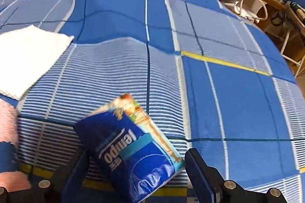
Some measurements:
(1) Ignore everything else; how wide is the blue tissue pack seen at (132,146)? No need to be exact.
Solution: 2 in
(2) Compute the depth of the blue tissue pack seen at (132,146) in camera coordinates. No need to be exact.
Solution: 4 in
